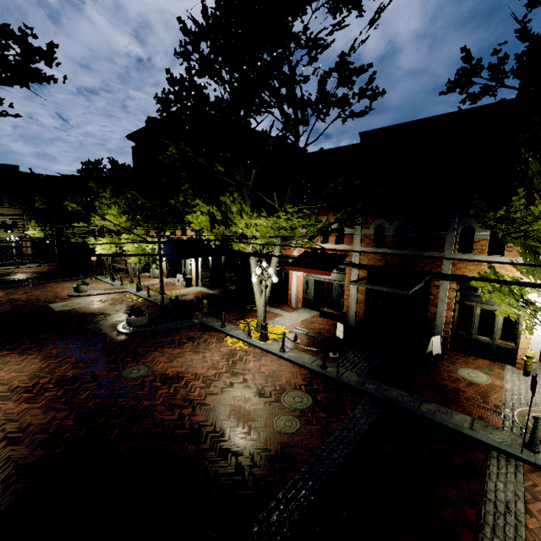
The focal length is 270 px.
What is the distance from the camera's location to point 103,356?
1116cm

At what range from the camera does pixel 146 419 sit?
7.60 meters

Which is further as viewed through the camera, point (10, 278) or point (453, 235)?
point (10, 278)

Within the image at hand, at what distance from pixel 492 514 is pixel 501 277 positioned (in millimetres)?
5397

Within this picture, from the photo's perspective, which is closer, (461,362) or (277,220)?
(277,220)

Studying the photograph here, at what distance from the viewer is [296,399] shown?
856 centimetres

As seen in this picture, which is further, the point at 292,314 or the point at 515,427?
the point at 292,314

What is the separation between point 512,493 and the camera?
18.5ft

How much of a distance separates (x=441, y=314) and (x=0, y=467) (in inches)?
582

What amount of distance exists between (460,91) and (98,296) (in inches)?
909

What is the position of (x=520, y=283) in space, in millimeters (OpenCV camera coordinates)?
(1598, 84, 1730)

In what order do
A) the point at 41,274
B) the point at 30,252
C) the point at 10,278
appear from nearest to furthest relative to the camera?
the point at 10,278, the point at 41,274, the point at 30,252

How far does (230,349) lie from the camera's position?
11.9 meters

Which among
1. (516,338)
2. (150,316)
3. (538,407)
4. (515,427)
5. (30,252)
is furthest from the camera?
(30,252)

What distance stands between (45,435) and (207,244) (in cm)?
1384

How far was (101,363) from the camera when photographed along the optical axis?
10562mm

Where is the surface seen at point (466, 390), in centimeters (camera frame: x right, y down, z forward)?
(651, 398, 900)

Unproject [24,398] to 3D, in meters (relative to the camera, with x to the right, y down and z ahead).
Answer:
(-7.66, 3.99, 8.44)

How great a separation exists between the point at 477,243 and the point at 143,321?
15.5m

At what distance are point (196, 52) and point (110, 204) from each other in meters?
14.8

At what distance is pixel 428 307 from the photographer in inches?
486

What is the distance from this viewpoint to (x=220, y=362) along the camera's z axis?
1082 centimetres

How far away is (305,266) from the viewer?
14.8 meters
